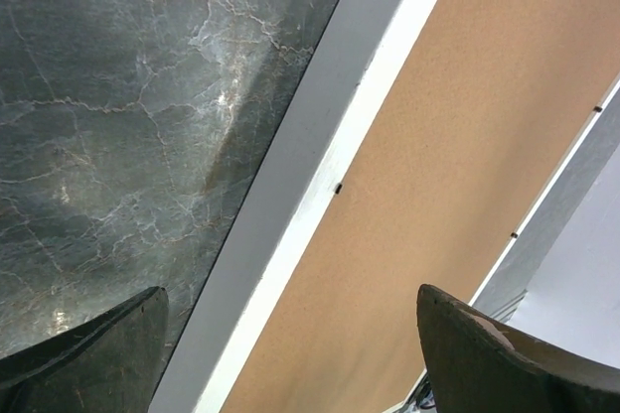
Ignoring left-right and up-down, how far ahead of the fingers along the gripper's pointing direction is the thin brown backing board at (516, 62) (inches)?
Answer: 5.6 inches
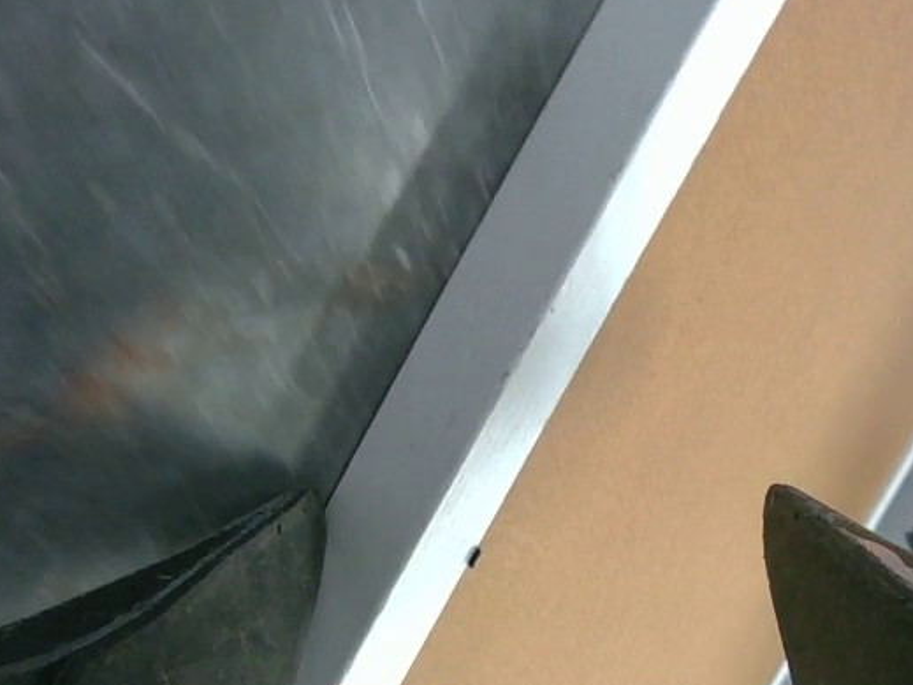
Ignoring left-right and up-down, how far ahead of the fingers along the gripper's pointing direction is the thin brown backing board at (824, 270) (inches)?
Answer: 4.3 inches
